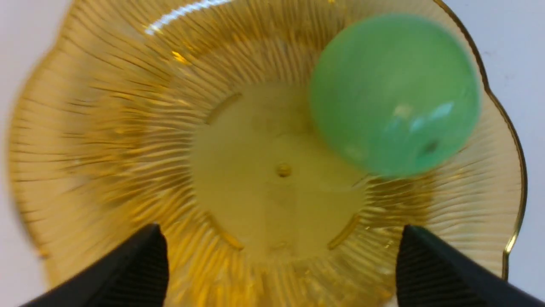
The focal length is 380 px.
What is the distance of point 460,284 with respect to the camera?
8.3 centimetres

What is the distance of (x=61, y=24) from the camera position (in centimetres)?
19.3

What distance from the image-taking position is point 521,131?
26.8 centimetres

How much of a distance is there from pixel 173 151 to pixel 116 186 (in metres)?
0.035

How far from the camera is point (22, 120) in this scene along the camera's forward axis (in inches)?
7.45

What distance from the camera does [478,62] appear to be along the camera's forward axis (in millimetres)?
272

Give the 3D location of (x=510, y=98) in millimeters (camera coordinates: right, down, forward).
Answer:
(166, -42, 271)

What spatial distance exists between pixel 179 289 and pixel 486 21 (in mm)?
274

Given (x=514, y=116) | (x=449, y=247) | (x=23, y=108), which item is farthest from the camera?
(x=514, y=116)

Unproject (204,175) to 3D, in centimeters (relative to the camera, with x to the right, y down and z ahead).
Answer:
(-3.9, 1.0, 21.5)

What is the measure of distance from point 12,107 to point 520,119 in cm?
31.1

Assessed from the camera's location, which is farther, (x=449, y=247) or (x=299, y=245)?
(x=299, y=245)

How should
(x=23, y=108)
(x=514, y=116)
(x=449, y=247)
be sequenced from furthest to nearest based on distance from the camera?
(x=514, y=116) > (x=23, y=108) > (x=449, y=247)

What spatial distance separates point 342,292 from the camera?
22.0cm

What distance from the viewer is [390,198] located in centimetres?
24.0

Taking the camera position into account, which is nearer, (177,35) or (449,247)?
(449,247)

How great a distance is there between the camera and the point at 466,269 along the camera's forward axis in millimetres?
89

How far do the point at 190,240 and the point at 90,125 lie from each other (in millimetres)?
79

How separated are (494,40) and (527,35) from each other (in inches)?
1.22

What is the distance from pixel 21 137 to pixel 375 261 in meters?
0.201

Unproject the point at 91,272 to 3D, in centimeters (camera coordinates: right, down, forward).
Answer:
(-4.1, 2.6, 8.7)

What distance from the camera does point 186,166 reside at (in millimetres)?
214

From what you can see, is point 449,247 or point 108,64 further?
point 108,64
